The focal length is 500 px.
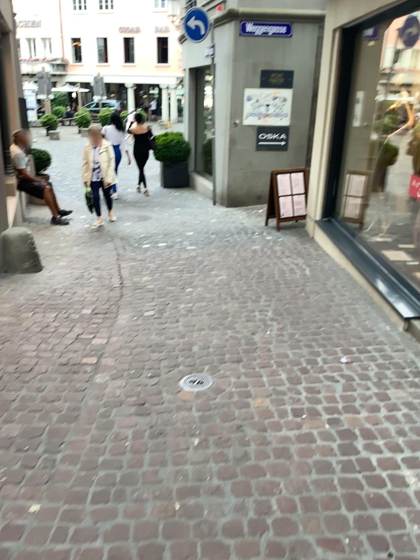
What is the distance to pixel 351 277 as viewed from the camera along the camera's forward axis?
16.2ft

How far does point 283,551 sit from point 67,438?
47.0 inches

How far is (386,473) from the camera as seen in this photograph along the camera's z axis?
2208mm

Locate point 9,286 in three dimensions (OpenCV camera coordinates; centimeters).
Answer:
(-190, 6, 470)

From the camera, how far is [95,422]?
2.62 meters

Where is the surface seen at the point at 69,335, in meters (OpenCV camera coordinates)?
(-1.03, 0.41, 3.67)

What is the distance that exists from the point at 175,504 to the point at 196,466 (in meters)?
0.25

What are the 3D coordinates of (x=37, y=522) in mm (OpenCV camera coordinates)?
(-673, 948, 1943)

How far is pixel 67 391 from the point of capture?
9.55 feet

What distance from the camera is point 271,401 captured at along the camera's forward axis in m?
2.80

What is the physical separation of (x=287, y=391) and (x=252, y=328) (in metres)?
0.94

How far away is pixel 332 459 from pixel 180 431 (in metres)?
0.76

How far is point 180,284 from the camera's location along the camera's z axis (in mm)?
4837

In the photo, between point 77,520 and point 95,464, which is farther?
point 95,464

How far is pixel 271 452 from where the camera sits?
2.36 metres

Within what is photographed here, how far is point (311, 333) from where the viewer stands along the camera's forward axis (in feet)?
12.1

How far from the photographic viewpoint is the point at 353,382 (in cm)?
300

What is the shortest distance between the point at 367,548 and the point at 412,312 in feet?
7.25

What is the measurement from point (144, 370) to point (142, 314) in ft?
3.20

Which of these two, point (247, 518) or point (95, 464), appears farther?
point (95, 464)
